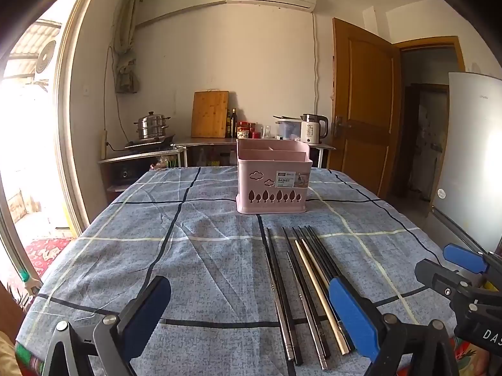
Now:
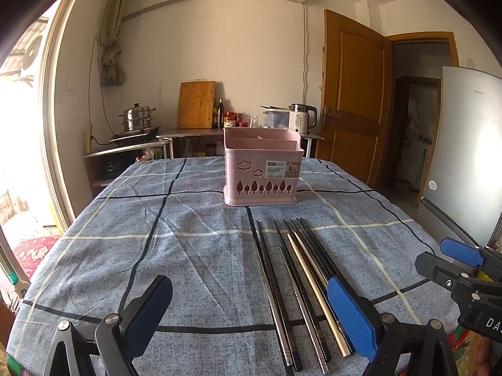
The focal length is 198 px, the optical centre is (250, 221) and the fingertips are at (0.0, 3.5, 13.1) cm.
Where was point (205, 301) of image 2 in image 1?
[216, 299]
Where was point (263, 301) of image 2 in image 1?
[269, 301]
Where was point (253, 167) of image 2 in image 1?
[264, 177]
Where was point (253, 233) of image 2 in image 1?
[263, 240]
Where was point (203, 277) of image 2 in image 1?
[215, 278]
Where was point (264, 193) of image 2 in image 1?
[274, 202]
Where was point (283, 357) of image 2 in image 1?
[285, 352]
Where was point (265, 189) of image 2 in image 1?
[275, 198]
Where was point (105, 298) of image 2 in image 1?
[121, 294]
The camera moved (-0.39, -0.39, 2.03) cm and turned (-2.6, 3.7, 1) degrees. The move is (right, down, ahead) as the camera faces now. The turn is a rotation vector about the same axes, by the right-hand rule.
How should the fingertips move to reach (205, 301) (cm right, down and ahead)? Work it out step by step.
Same point in image 1: (216, 299)
Lens distortion: small
Corrected for the turn = (216, 299) rotated by (2.6, -3.7, -1) degrees = (205, 290)
Shift in y = 290 - 301 = -11 px
Pixels from centre = 290 - 221 = 69 px
Depth = (focal length · move down - pixels from centre · move ahead) / shift = (198 · (-0.39) - 69 · 2.03) / (-11) = (-77.22 - 140.07) / (-11) = -217.29 / (-11) = 19.8 cm
Right of the camera ≈ -4.9 cm
Down from the camera ≈ 8.7 cm
Offset = (right, down, depth) - fingertips = (-4.9, 8.7, 19.8) - (0.0, 3.5, 13.1) = (-4.9, 5.2, 6.7) cm
Is that point where the fingertips would close? no
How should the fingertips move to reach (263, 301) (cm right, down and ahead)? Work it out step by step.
Same point in image 1: (269, 301)
Lens distortion: small
Corrected for the turn = (269, 301) rotated by (2.6, -3.7, -1) degrees = (257, 290)
Shift in y = 290 - 301 = -11 px
Pixels from centre = 290 - 221 = 69 px
Depth = (focal length · move down - pixels from centre · move ahead) / shift = (198 · (-0.39) - 69 · 2.03) / (-11) = (-77.22 - 140.07) / (-11) = -217.29 / (-11) = 19.8 cm
Right of the camera ≈ 1.4 cm
Down from the camera ≈ 8.5 cm
Offset = (right, down, depth) - fingertips = (1.4, 8.5, 19.8) - (0.0, 3.5, 13.1) = (1.4, 5.0, 6.7) cm
Is that point where the fingertips would close? no
